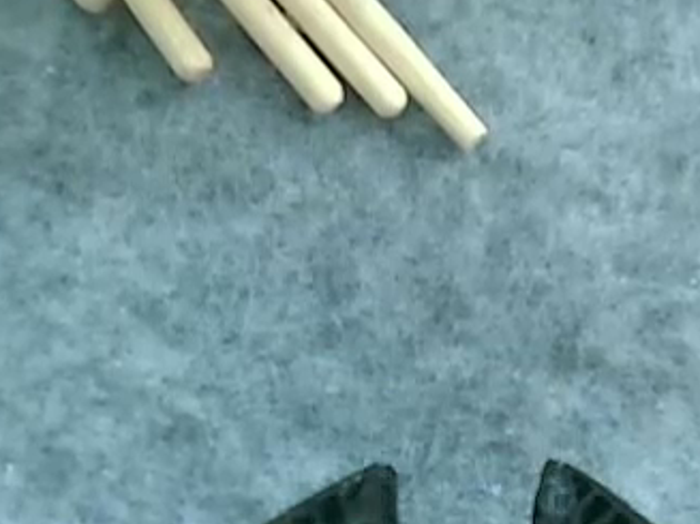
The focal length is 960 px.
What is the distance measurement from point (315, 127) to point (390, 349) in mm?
35

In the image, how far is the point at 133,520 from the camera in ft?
0.449

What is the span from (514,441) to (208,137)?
0.064 meters

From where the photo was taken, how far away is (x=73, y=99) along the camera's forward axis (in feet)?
0.492

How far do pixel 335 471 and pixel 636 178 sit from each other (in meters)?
0.062

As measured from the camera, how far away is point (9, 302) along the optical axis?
0.144 meters

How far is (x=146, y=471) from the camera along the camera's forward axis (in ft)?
0.453

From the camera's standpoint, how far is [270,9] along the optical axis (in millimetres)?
147

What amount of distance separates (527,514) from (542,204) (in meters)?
0.045

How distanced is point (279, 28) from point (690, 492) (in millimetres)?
90

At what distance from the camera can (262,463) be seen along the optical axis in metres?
0.137

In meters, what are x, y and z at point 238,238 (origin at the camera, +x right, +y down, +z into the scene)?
(-0.016, -0.003, 0.144)

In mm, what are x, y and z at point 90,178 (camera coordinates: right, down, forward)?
(-38, -12, 147)

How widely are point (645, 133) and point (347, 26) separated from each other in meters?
0.047

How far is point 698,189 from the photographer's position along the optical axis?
14.1cm

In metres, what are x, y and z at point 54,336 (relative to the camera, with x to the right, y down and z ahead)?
(-0.042, 0.011, 0.143)

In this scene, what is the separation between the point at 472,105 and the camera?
146 mm

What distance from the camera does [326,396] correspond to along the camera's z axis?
0.139 m
